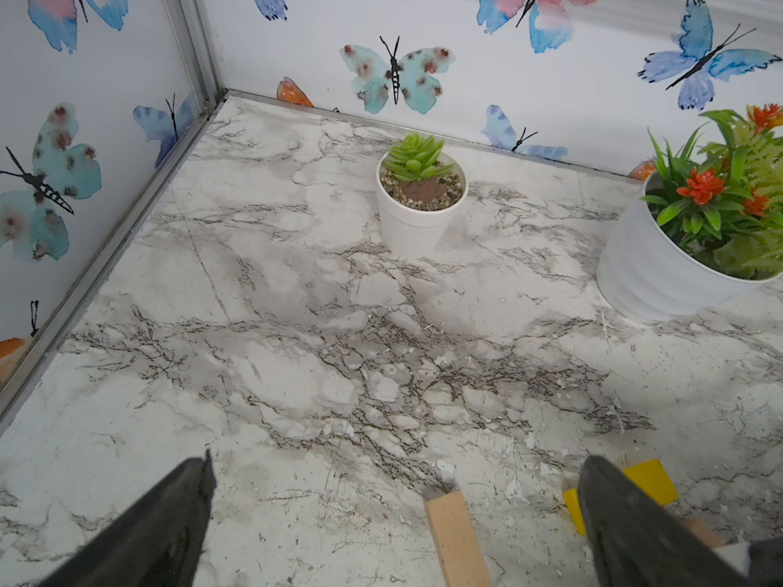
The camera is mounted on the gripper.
Question: gap between jaw tips and the yellow block seen at (647,474)?
A) 22.0 cm
B) 14.6 cm
C) 33.2 cm
D) 50.1 cm
Answer: C

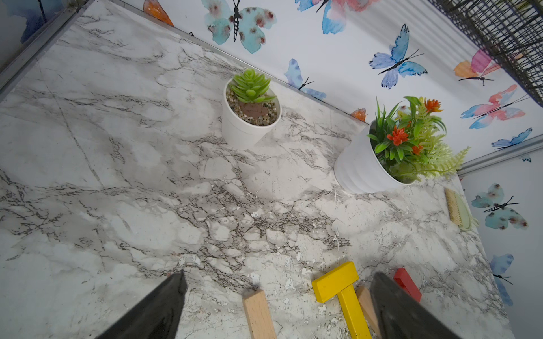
Question: gap between jaw tips and the yellow block seen at (342,277)?
A) 87.7 cm
B) 152.4 cm
C) 29.0 cm
D) 50.4 cm
Answer: C

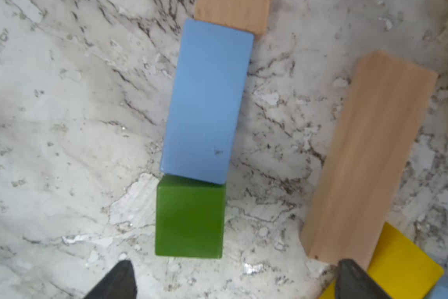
Question: gap between jaw tips and the short light blue block seen at (215,47)?
A) 16.0 cm
B) 8.2 cm
Answer: B

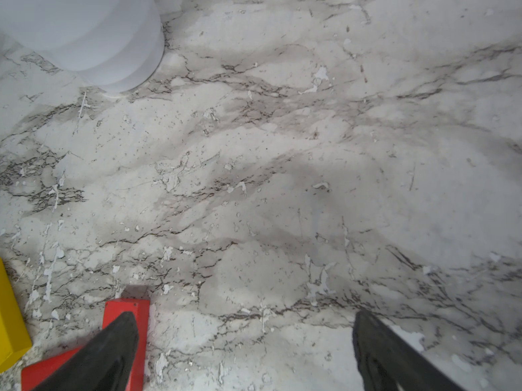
Question: gap between jaw tips and the yellow block seen at (2,338)?
A) 21.7 cm
B) 58.5 cm
C) 96.0 cm
D) 35.6 cm
Answer: A

